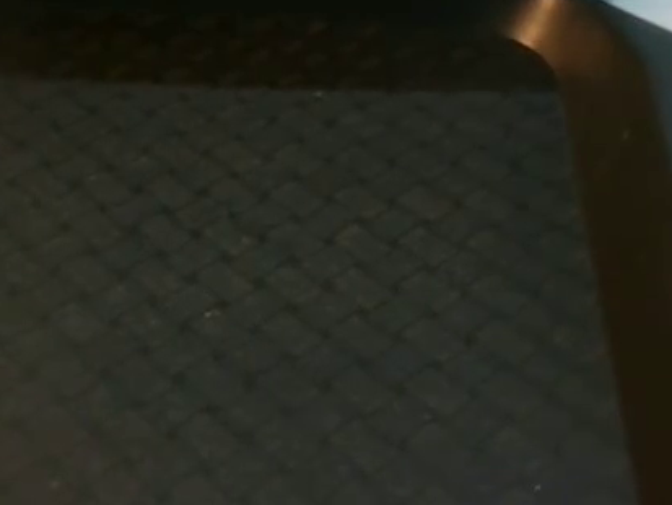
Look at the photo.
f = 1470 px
<question>Estimate the distance from the camera to the spot at pixel (272, 96).</question>
<answer>Seen from the camera, the spot at pixel (272, 96) lies at a depth of 38.2 cm.</answer>
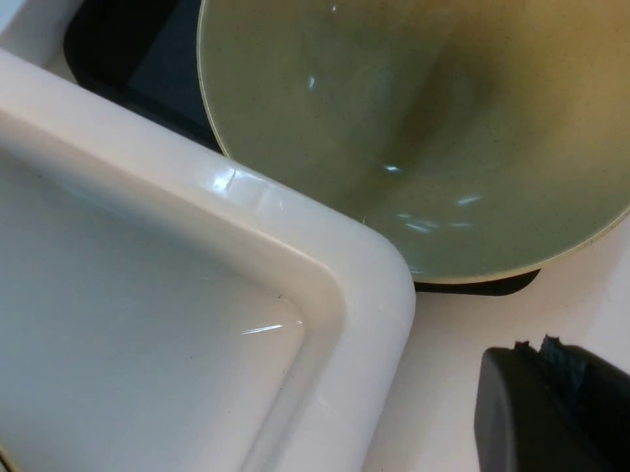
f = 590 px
<question>Estimate the distance from the camera to the spot at pixel (522, 189).</question>
<answer>Seen from the camera, the spot at pixel (522, 189) lies at a depth of 29.5 cm.</answer>
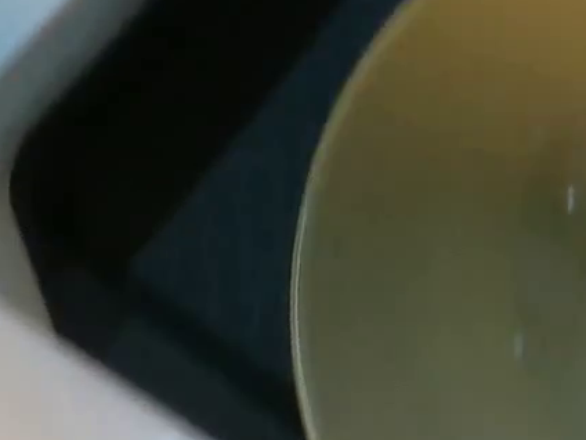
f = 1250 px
<question>Estimate the distance from the camera to the spot at pixel (467, 377).</question>
<answer>Seen from the camera, the spot at pixel (467, 377) lies at a depth of 31.6 cm.</answer>
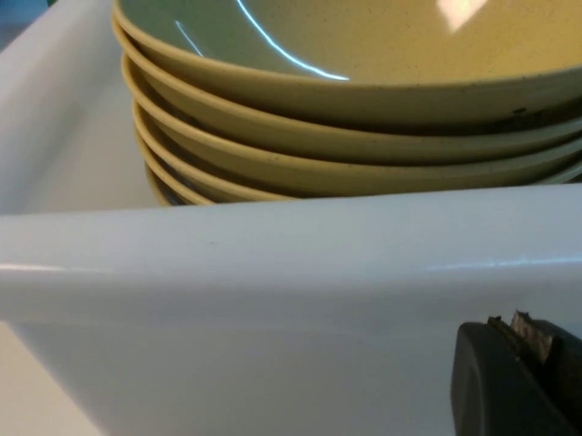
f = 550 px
<question>Estimate the distance from the camera to the spot at pixel (211, 318).</question>
<answer>Seen from the camera, the spot at pixel (211, 318) lies at a depth of 10.5 cm.</answer>
